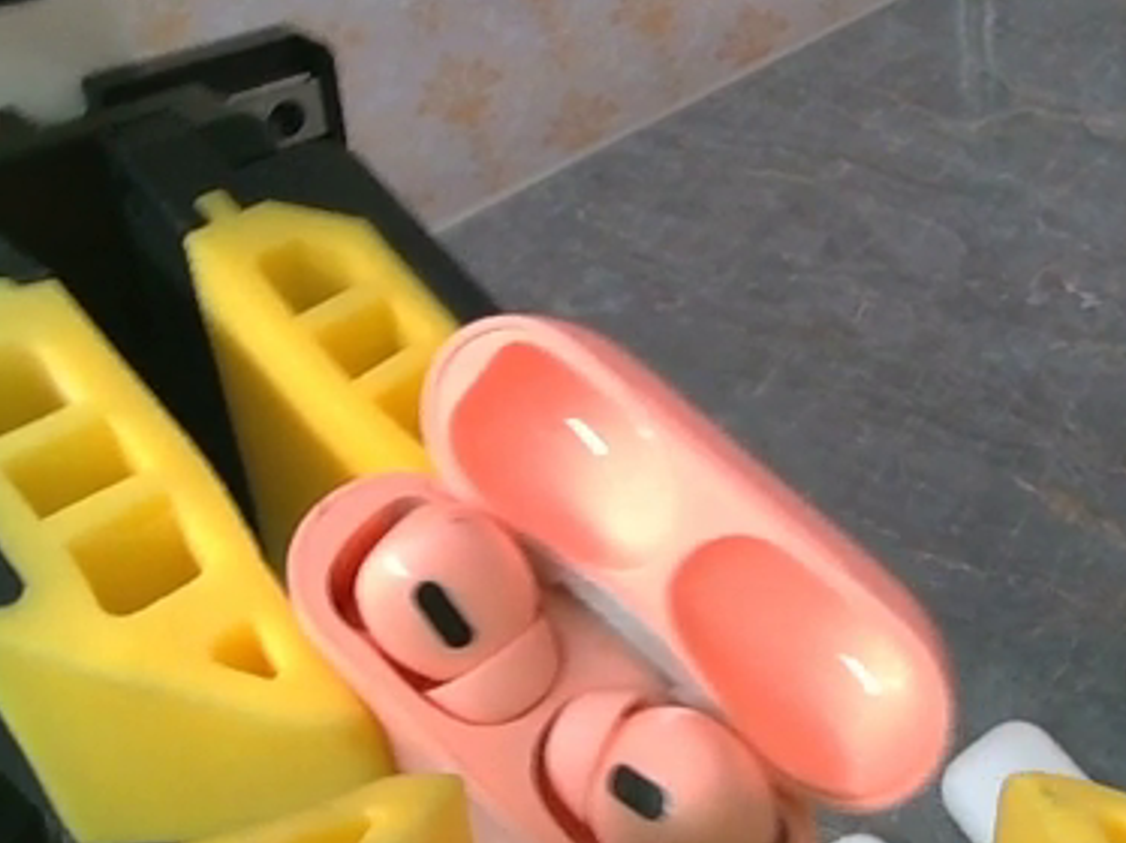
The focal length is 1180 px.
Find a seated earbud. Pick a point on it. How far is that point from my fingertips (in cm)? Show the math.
Where the fingertips would meet: at (736, 827), depth ≈ 9.3 cm
Seated earbud: at (450, 588), depth ≈ 10.3 cm
Forward = object depth - fingertip depth = 10.3 - 9.3 = 1.0 cm
Right of the fingertips ≈ -2.5 cm
Down from the fingertips ≈ -1.7 cm
Straight-line distance = sqrt(forward^2 + right^2 + down^2) = sqrt(1.0^2 + (-2.5)^2 + (-1.7)^2) = 3.2 cm
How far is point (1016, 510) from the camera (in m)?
0.497
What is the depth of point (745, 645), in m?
0.109
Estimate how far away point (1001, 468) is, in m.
0.513
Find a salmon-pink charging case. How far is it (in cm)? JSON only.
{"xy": [702, 588], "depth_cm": 10.9}
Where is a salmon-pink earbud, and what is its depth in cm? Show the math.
Pixel: (663, 784)
Edges: (598, 840), (729, 734)
Apparent size = sqrt((729 - 598)^2 + (840 - 734)^2) = 169 px
Physical size ≈ 1.5 cm
Depth = focal length * physical size / apparent size = 1180 * 1.5 / 169 = 10.5 cm
